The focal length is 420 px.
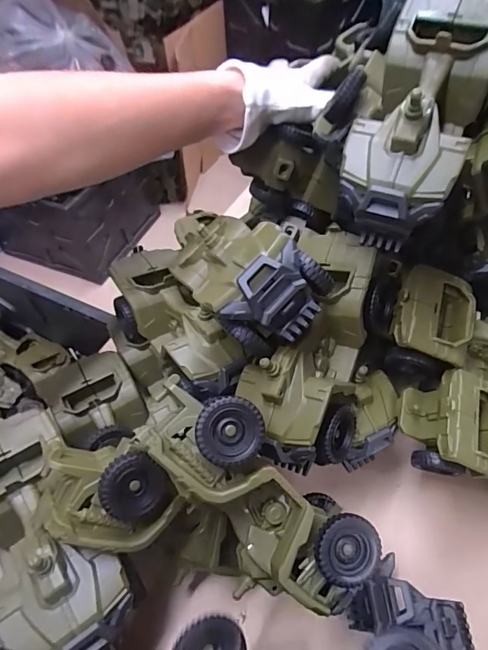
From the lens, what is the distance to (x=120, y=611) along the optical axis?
290 millimetres

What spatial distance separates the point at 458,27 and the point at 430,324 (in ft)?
0.691

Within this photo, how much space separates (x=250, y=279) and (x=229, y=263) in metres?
0.031

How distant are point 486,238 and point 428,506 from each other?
26.7 centimetres

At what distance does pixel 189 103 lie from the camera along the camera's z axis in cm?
34.3

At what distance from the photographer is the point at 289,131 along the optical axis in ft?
1.306

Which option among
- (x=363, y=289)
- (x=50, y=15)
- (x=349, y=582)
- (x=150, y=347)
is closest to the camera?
(x=349, y=582)

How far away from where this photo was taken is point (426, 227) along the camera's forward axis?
1.275 ft

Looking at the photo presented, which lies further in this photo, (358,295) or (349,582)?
(358,295)

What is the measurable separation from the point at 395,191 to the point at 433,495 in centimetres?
31.3

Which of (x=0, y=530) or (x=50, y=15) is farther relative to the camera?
(x=50, y=15)

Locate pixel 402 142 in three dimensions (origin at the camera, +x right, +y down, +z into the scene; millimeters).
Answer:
(103, -118, 270)

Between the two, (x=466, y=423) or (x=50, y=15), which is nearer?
(x=466, y=423)

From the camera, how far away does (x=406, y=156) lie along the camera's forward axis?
0.273 meters

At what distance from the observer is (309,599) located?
10.42 inches

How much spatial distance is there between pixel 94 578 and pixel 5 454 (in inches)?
4.75

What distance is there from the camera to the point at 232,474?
0.285 metres

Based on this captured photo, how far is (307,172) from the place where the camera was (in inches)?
17.06

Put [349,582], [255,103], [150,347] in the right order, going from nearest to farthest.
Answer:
[349,582] < [255,103] < [150,347]

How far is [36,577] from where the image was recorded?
0.279 m

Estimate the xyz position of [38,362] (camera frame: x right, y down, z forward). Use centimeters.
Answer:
(-33.7, 6.2, 73.1)

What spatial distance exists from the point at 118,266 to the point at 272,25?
4.804 feet

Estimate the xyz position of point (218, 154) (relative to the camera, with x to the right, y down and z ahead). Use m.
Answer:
(-0.104, -0.723, 1.839)
